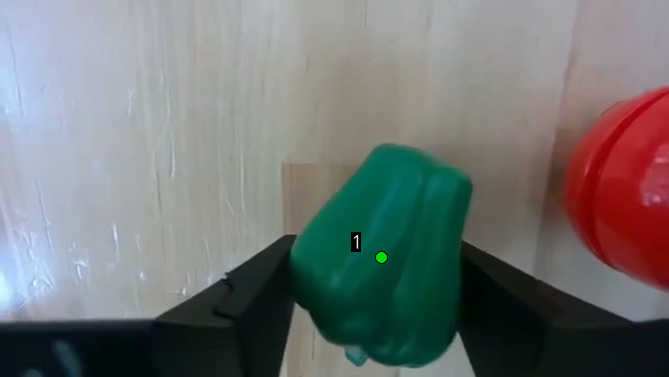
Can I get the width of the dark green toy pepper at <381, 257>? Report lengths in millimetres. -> About 42 millimeters
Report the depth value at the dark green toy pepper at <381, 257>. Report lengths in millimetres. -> About 80 millimeters
